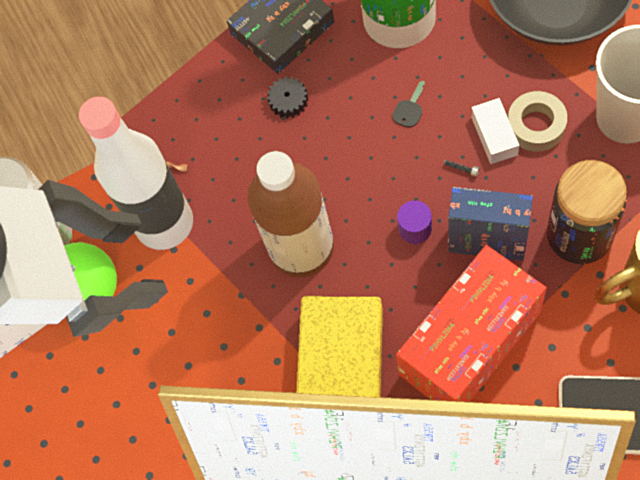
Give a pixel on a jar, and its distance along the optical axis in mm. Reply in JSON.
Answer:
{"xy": [586, 212], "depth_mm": 977}

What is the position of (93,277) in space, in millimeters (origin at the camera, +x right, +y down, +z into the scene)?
(-211, 35, 1059)

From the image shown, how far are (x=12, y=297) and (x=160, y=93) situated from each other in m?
0.53

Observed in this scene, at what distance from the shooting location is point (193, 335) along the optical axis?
108.9 cm

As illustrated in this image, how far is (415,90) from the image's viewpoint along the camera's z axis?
3.796 ft

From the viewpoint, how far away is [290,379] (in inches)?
41.83

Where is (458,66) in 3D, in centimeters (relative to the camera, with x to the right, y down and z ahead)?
(14.2, -17.8, 116.5)

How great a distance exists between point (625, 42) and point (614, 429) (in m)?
0.41

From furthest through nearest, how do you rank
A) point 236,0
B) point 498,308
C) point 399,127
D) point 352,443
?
point 236,0 > point 399,127 > point 498,308 > point 352,443

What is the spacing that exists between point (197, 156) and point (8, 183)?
205 mm

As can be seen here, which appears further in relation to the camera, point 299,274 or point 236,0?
point 236,0

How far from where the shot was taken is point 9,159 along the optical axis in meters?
1.04

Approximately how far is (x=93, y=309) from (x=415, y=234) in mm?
409

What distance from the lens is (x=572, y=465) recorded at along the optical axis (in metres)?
0.87

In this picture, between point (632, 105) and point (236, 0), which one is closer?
point (632, 105)

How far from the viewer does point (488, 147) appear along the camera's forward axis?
1.10 metres

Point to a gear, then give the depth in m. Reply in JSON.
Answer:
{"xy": [287, 97], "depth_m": 1.156}

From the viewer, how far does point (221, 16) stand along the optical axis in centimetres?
217.4

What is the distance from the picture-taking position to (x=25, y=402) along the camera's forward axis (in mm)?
1082
